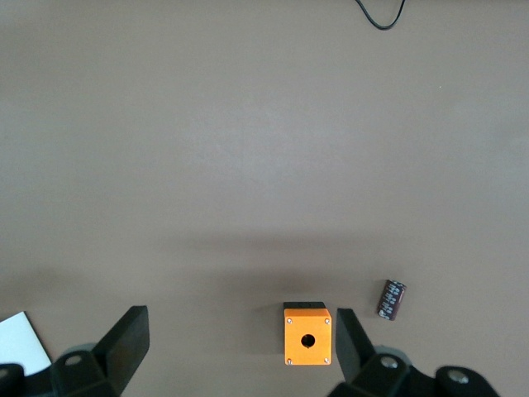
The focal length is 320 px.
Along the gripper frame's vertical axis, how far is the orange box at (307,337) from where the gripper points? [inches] 7.8 inches down.
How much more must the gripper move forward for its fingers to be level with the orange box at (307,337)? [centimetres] 32.2 centimetres.
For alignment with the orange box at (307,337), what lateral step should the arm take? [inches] 3.1 inches to the right.
